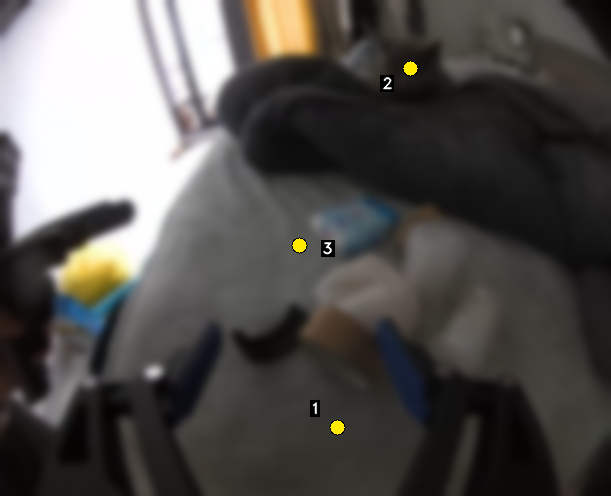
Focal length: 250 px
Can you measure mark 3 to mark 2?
~31.0cm
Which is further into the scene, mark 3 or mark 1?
Mark 3
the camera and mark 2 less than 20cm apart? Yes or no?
No
